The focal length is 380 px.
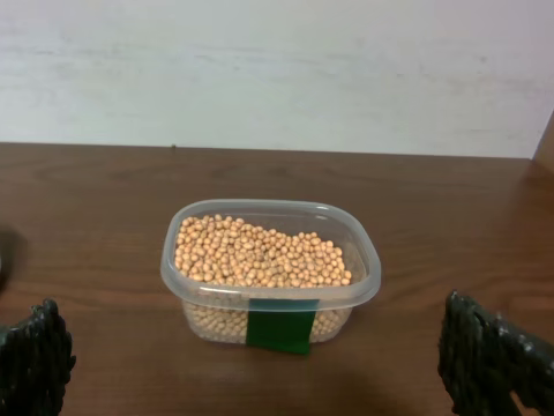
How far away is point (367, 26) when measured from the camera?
1.802 ft

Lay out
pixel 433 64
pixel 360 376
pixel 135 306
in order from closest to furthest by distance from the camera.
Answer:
1. pixel 360 376
2. pixel 135 306
3. pixel 433 64

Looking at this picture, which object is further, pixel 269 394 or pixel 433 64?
pixel 433 64

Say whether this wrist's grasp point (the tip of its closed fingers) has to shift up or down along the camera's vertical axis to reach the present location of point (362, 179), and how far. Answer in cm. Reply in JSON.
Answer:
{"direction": "up", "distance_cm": 7.6}

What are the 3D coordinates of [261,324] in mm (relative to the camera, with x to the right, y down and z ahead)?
(-12, 82, 265)

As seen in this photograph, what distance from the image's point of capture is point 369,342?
0.306 m

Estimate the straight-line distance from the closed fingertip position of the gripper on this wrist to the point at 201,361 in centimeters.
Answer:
20.1

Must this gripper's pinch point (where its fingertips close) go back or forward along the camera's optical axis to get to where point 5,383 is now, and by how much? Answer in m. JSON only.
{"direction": "back", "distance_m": 0.024}

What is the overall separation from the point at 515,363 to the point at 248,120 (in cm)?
55.5

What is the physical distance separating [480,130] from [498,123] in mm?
30

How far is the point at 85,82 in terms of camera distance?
525 mm

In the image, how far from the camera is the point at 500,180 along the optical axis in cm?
60.0

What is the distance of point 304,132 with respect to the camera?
61.6 centimetres

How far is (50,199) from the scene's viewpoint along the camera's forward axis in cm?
43.2

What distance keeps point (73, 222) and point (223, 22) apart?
33.6cm

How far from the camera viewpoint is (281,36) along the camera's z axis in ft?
1.766

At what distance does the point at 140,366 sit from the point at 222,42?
0.442 m

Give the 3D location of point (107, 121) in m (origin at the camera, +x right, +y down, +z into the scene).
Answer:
(-0.263, -0.133, 0.559)

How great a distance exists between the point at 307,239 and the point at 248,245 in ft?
0.189

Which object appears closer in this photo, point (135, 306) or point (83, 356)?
point (83, 356)

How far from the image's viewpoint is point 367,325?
321 mm

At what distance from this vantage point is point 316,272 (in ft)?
1.005

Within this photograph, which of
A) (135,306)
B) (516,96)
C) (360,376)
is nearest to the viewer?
(360,376)

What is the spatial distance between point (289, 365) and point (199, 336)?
73mm

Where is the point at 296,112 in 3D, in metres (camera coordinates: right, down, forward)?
(0.029, -0.151, 0.597)

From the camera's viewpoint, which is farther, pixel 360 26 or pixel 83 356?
pixel 360 26

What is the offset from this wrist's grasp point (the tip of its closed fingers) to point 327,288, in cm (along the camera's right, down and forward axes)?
(4.1, 1.8, 15.6)
